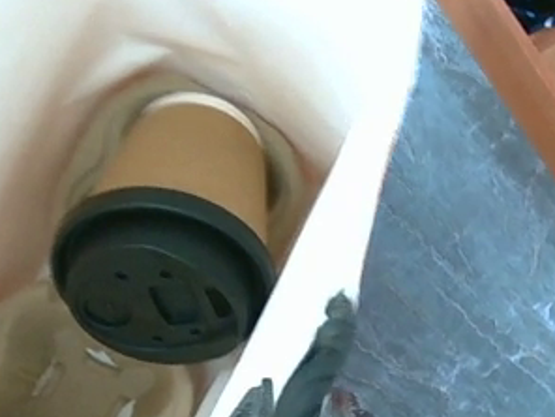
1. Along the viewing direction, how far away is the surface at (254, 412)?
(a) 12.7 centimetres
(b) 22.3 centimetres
(a)
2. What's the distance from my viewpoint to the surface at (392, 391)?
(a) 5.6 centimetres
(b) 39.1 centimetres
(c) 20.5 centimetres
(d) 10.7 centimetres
(b)
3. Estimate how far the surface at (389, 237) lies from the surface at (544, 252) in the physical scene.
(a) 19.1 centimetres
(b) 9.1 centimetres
(b)
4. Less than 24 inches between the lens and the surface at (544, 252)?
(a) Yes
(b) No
(a)
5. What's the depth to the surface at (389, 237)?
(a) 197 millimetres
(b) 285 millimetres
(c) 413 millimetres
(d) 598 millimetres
(c)
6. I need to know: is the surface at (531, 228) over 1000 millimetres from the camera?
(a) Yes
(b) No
(b)
